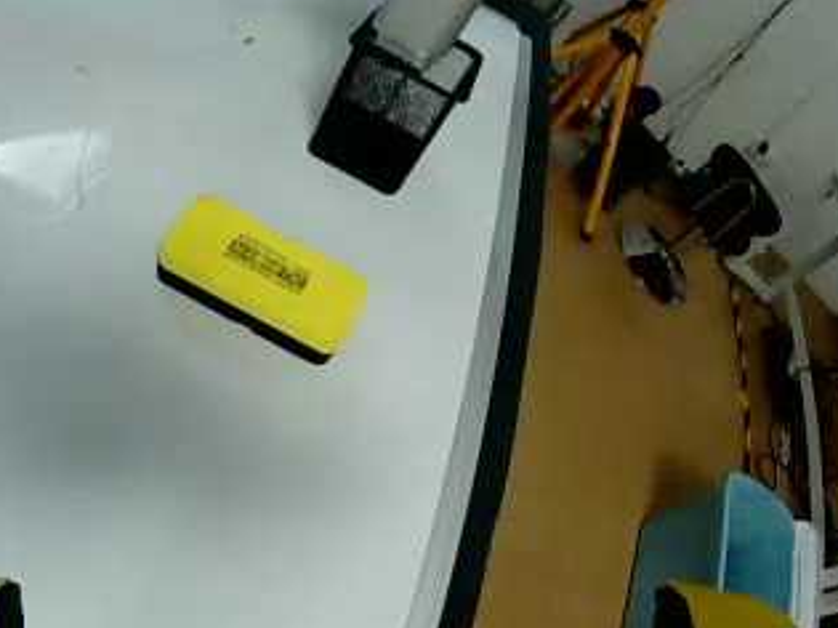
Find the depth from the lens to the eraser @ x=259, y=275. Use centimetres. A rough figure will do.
29 centimetres from the camera.
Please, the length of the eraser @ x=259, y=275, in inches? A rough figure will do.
Probably 5 inches.
